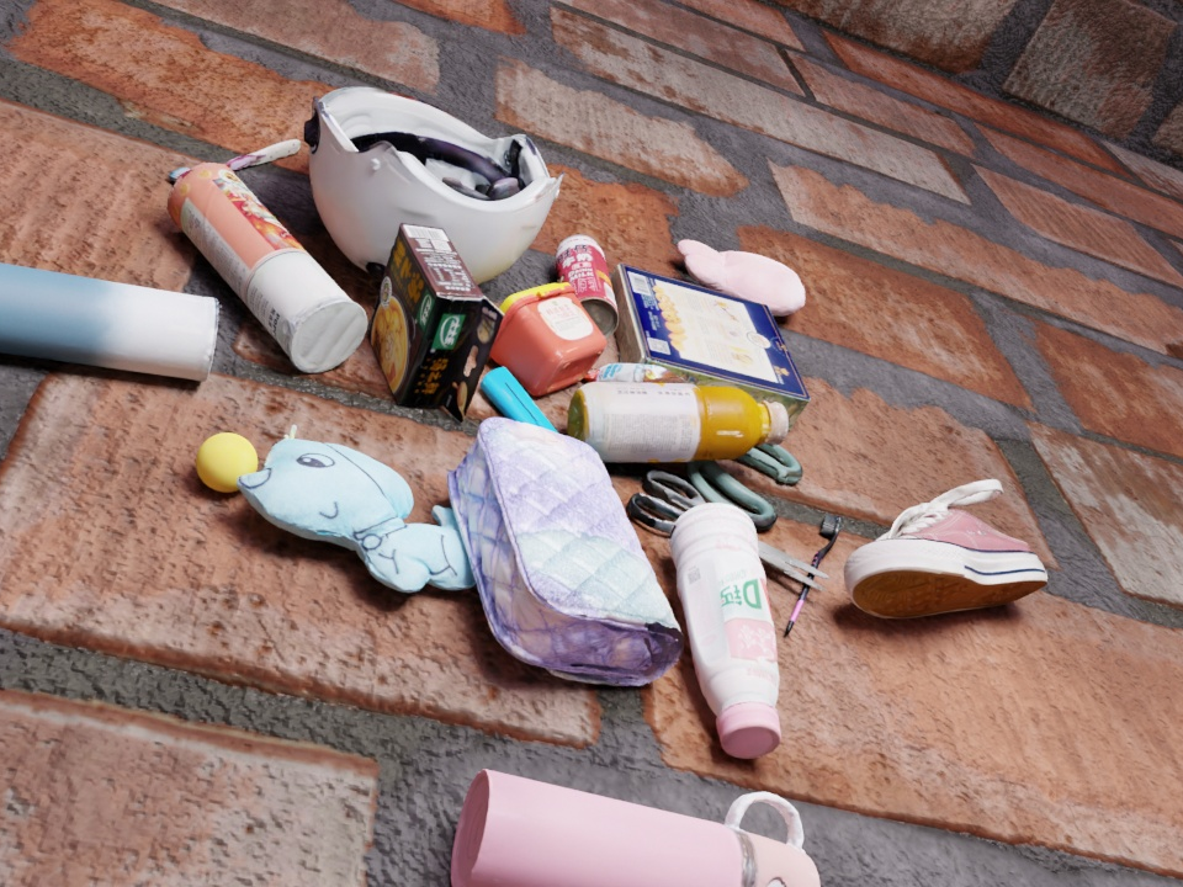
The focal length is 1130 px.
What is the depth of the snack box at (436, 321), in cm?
92.7
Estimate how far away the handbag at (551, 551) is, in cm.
79.6
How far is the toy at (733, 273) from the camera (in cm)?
131.2
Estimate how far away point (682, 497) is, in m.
0.919
